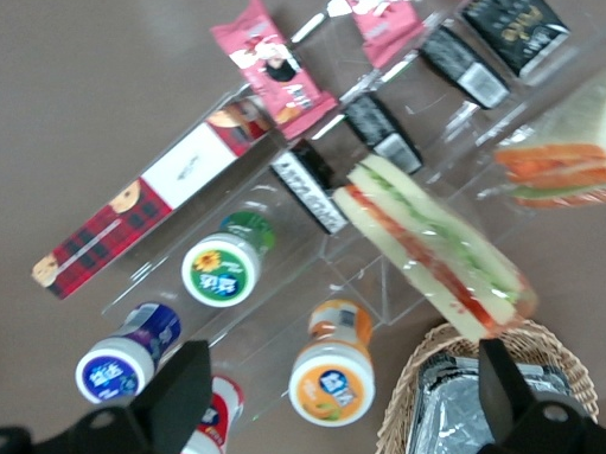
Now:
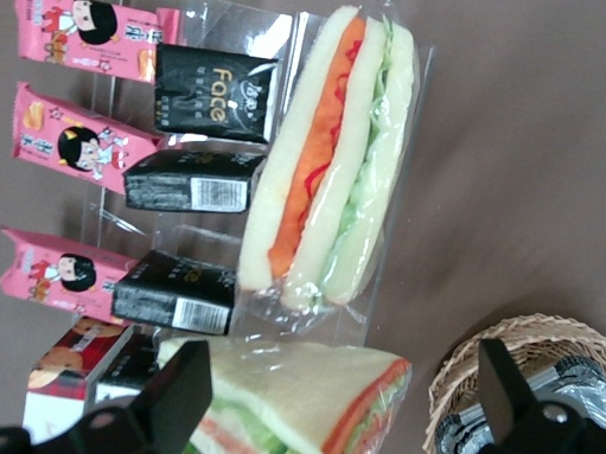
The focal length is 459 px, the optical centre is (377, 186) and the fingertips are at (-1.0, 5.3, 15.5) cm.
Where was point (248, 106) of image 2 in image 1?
[530, 44]
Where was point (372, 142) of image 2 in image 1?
out of view
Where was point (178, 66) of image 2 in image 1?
out of view
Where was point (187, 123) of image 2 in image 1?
[484, 25]
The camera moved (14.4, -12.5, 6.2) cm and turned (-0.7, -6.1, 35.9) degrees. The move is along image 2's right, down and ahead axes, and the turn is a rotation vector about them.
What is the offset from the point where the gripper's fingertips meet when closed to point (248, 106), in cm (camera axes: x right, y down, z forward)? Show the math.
Match in image 1: (530, 44)
Lens distortion: small
Without the rotation = (530, 44) rotated by (0.7, 6.1, -35.9) degrees = (464, -46)
Disparity in x = 464 − 248 = 216 px
Pixels from centre = 464 − 377 = 87 px
Depth = (focal length × move right − pixels from centre × move ahead) ÷ disparity = (459 × 14.4 − 87 × 6.2) ÷ 216 = (6609.6 − 539.4) ÷ 216 = 6070.2 ÷ 216 = 28.1 cm
Right of the camera = (x − centre x) × depth ÷ focal length = (248 − 377) × 28.1 ÷ 459 = -7.9 cm
Down from the camera = (y − centre y) × depth ÷ focal length = (106 − 186) × 28.1 ÷ 459 = -4.9 cm
Offset = (right, down, depth) − fingertips = (-7.9, -4.9, 28.1) − (-1.0, 5.3, 15.5) = (-6.9, -10.2, 12.6) cm
Would the fingertips close on that exact spot? no
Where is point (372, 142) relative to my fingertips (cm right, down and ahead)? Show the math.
Match in image 1: out of view, so can't triangulate
Estimated depth ≈ 19.5 cm
Right of the camera = (x − centre x) × depth ÷ focal length = (372 − 377) × 19.5 ÷ 459 = -0.2 cm
Down from the camera = (y − centre y) × depth ÷ focal length = (142 − 186) × 19.5 ÷ 459 = -1.9 cm
Offset = (right, down, depth) − fingertips = (-0.2, -1.9, 19.5) − (-1.0, 5.3, 15.5) = (0.8, -7.2, 4.0) cm
Would the fingertips close on that exact spot? no
